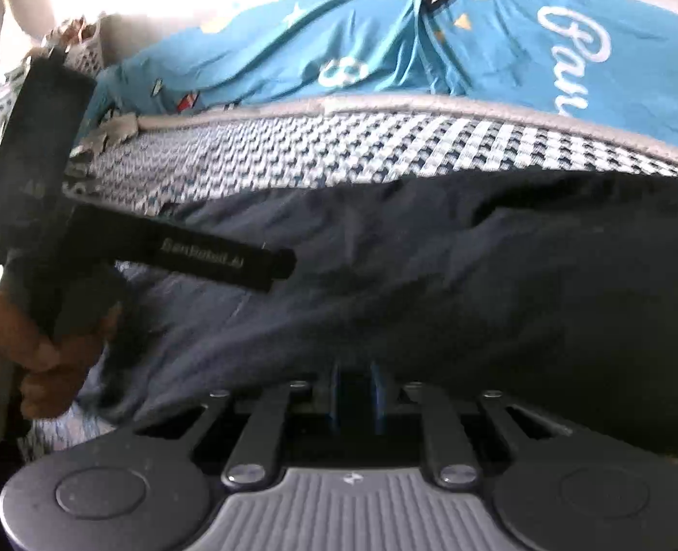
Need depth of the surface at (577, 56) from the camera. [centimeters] Its depth is about 26.2 cm.
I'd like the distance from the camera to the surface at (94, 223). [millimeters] 114 mm, roughly.
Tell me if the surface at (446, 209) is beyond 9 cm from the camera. Yes.
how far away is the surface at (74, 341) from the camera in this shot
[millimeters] 138 mm, roughly.
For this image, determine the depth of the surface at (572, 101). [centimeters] I'd say 29.1 cm.
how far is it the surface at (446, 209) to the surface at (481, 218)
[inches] Estimated: 0.9 in.
